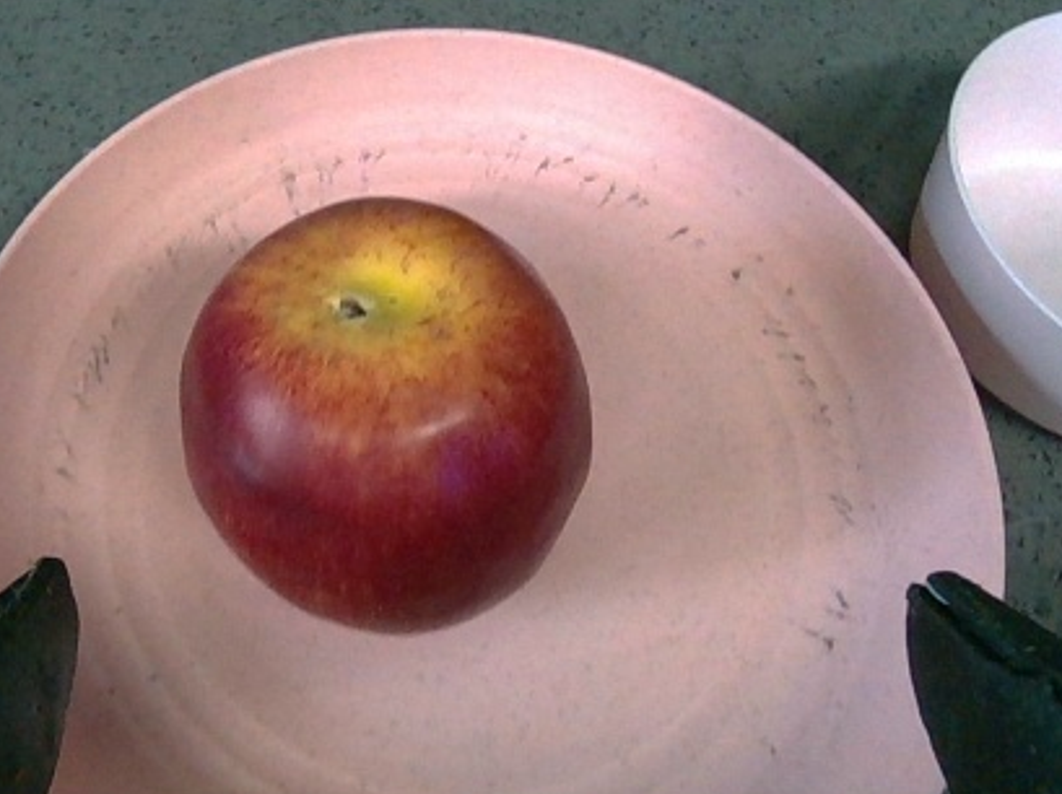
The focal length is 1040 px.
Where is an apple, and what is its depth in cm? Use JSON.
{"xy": [382, 408], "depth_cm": 16.6}
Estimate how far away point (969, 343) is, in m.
0.25
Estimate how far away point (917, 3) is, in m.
0.33
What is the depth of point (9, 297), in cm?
23.3
